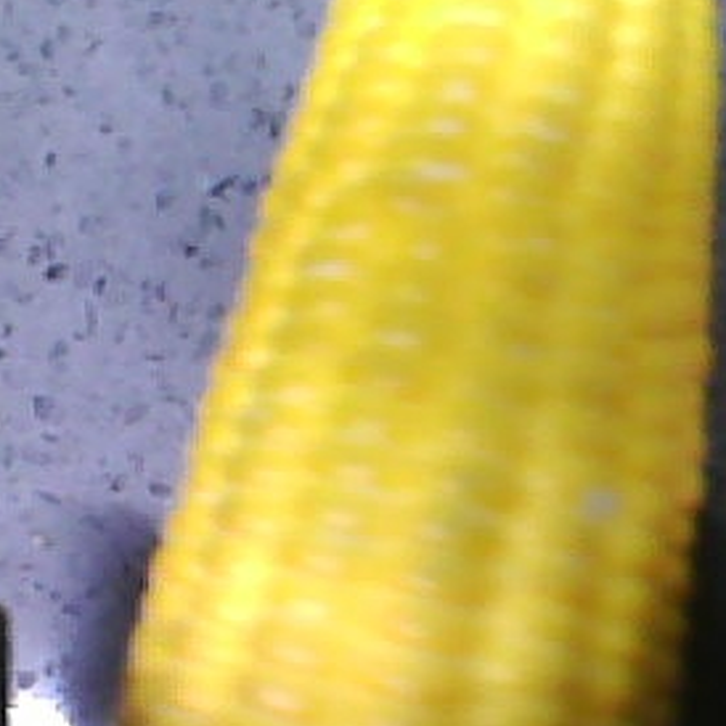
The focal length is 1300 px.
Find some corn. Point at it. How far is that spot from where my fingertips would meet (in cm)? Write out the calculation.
Where the fingertips would meet: pixel (340, 651), depth ≈ 11.7 cm
Corn: pixel (406, 666), depth ≈ 9.3 cm
Forward = object depth - fingertip depth = 9.3 - 11.7 = -2.4 cm
Right of the fingertips ≈ 0.4 cm
Down from the fingertips ≈ -0.5 cm
Distance = √(forward² + right² + down²) = √((-2.4)² + 0.4² + (-0.5)²) = 2.5 cm
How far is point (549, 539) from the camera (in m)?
0.096
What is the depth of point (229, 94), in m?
0.157
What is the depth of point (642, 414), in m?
0.101
